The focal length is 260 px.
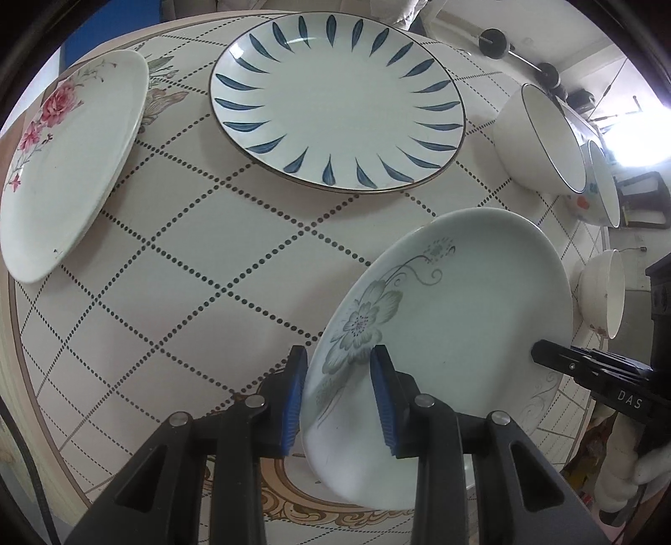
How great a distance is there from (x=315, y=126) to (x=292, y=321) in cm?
13.0

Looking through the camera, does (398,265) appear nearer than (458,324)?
Yes

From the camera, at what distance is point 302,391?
0.095m

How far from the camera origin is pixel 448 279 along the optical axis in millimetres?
130

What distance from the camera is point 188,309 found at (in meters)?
0.138

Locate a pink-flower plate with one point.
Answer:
(63, 168)

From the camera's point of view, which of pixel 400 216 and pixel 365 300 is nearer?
pixel 365 300

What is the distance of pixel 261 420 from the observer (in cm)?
6.9

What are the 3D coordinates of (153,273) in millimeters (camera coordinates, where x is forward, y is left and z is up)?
(132, 116, 8)

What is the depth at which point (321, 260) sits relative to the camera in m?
0.155

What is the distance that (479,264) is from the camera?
0.129 metres

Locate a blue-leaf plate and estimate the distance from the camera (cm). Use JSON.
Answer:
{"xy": [336, 101], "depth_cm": 15.3}

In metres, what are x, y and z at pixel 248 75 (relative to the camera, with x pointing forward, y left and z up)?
(0.128, 0.062, 0.147)

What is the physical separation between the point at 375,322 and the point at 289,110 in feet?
0.492

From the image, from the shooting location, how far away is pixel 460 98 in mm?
141

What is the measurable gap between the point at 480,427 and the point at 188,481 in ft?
0.289

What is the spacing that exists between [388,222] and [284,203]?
6.8 cm

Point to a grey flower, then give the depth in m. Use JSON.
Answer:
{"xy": [362, 320], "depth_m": 0.114}

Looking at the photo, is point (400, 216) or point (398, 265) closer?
point (398, 265)

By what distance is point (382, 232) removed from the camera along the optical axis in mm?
162
